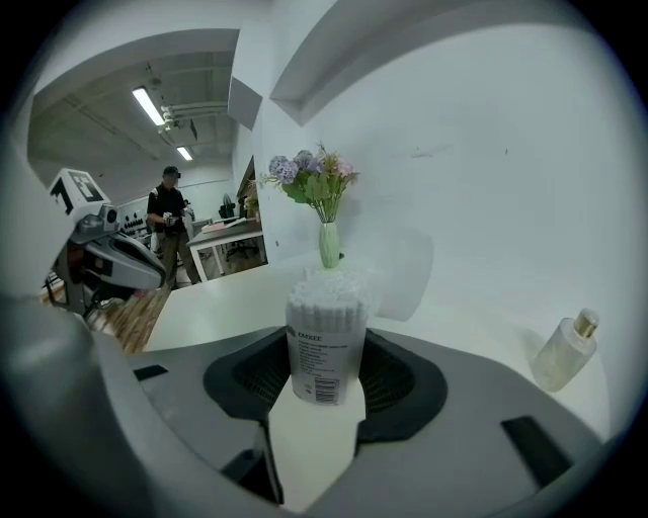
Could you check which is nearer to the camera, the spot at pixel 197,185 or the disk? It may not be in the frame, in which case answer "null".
null
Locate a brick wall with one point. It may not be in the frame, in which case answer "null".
null
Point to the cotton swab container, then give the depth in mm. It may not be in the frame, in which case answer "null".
324,344, 69 mm
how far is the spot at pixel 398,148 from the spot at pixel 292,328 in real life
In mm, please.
429 mm.
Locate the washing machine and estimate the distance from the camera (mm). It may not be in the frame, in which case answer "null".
null
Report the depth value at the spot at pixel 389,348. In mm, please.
64 mm.
